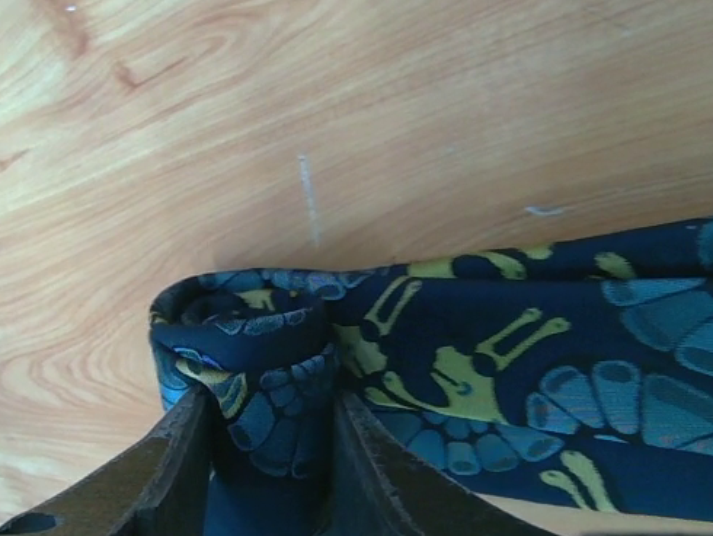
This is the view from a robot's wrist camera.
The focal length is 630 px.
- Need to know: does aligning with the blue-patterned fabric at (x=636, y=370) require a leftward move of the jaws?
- No
